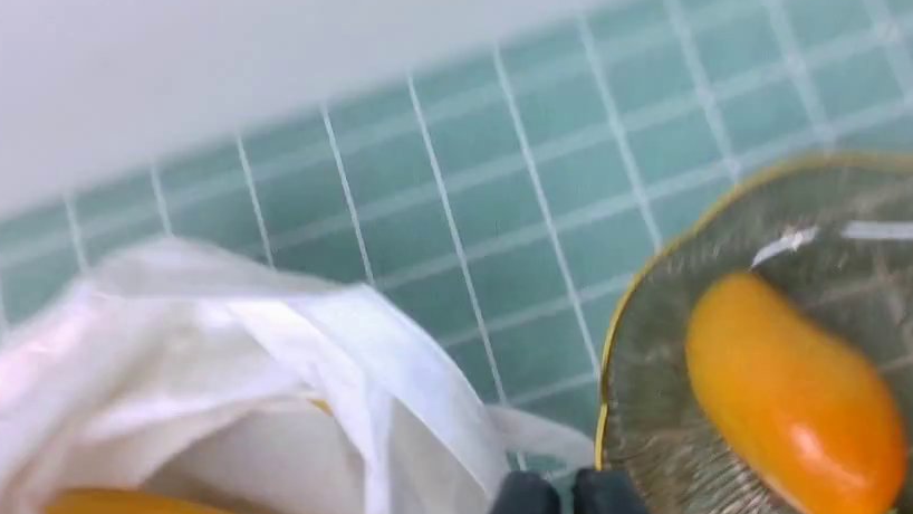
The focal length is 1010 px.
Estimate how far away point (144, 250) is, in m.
0.423
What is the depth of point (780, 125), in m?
0.508
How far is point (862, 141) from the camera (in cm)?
50.1
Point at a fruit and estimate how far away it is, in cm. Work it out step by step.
Position in the image: (793, 396)
Opposite edges: (698, 303), (894, 500)
Span in the image = √((894 - 698)² + (500 - 303)²) = 278 px
Actual span ≈ 11.5 cm
Distance from the camera = focal length × actual span / span in the image = 1010 × 11.5 / 278 = 41.8 cm
